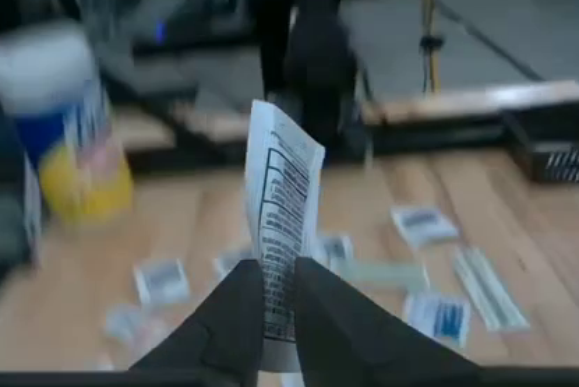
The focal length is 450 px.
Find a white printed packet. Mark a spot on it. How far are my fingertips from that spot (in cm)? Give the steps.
Where the fingertips would meet: at (279, 276), depth ≈ 10.9 cm
White printed packet: at (424, 225), depth ≈ 46.9 cm
Forward = object depth − fingertip depth = 46.9 − 10.9 = 36.0 cm
Right of the fingertips ≈ 18.6 cm
Down from the fingertips ≈ 0.9 cm
Straight-line distance = √(forward² + right² + down²) = √(36.0² + 18.6² + 0.9²) = 40.5 cm
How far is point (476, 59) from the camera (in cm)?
295.7
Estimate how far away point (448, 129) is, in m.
0.595
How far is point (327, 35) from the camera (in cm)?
51.8
